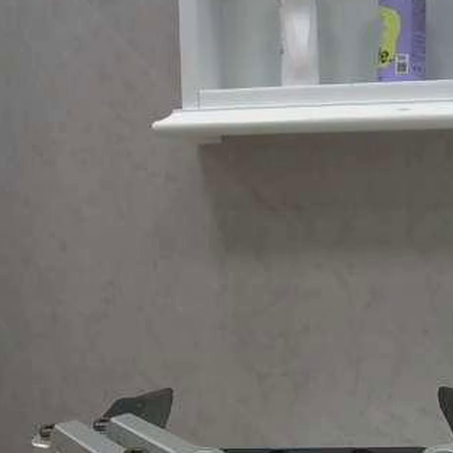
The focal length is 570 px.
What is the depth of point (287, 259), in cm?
63.0
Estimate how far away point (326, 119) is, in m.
0.48
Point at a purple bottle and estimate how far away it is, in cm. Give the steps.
Location: (401, 54)
Opposite edges: (380, 14), (425, 15)
Size in pixels = √((425 - 380)² + (15 - 14)²) = 45 px
Physical size ≈ 4.0 cm
Depth = focal length × physical size / size in pixels = 570 × 4.0 / 45 = 50.7 cm
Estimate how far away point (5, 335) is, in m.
0.70
